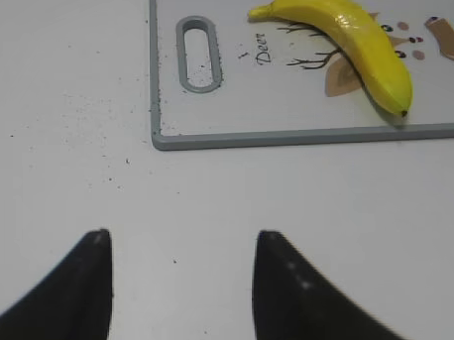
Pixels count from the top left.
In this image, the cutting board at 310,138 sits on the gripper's right.
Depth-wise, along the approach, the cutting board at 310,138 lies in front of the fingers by 0.283 metres.
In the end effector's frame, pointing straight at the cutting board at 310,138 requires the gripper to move down.
